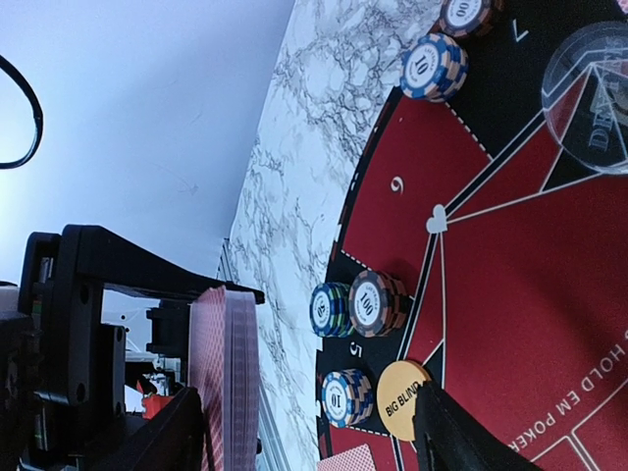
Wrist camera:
Prompt: please estimate depth for pixel x=152, y=155
Options: 97 cm | 33 cm | 56 cm
Response: 56 cm

Prompt: Does the camera see pixel x=78, y=360 at a greater distance than pixel x=392, y=155?
Options: Yes | No
Response: No

Prompt: From pixel x=93, y=183, how far is pixel x=392, y=155?
Options: 107 cm | 363 cm | 58 cm | 197 cm
Response: 58 cm

Prompt: What is the depth value of pixel x=75, y=424?
Options: 6 cm | 4 cm | 3 cm | 9 cm
Response: 9 cm

Prompt: dist pixel x=301, y=127 to pixel x=358, y=366?
Options: 15 cm | 26 cm | 46 cm
Response: 26 cm

Prompt: Let me check the distance from pixel x=152, y=155 to pixel x=75, y=424.
Options: 36 cm | 55 cm | 84 cm
Response: 55 cm

Prompt: Is pixel x=93, y=183 nearer than 39 cm to the camera or not?
Options: Yes | No
Response: No

Prompt: Camera-to-pixel x=358, y=366 range?
Options: 22 cm | 70 cm | 125 cm | 39 cm
Response: 22 cm

